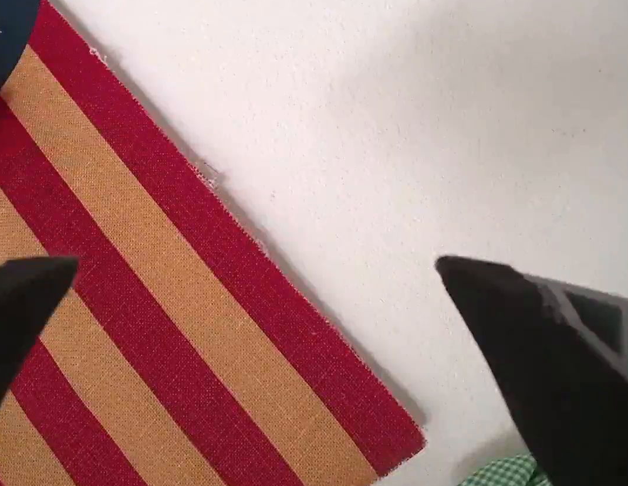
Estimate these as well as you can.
1. Checking: how far is point (377, 461) from my camera right now, in cm?
44.8
2. the depth at point (122, 428), in cm?
46.4
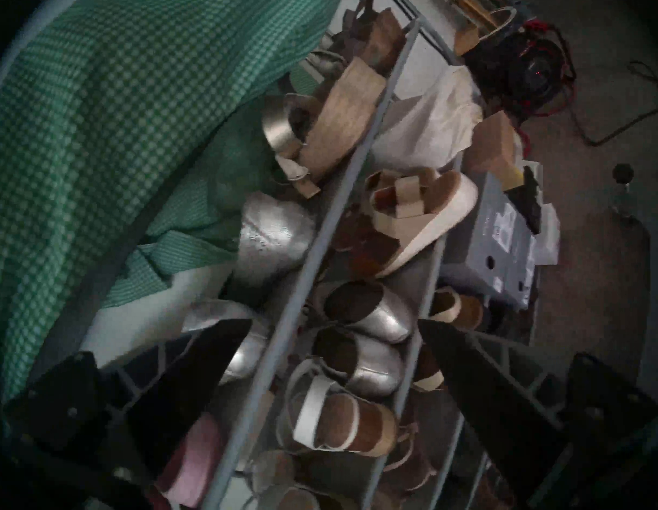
3. Checking: how far is point (141, 180) from my camera right now, in cm?
14.8
4. the depth at point (113, 167), in cm?
13.0
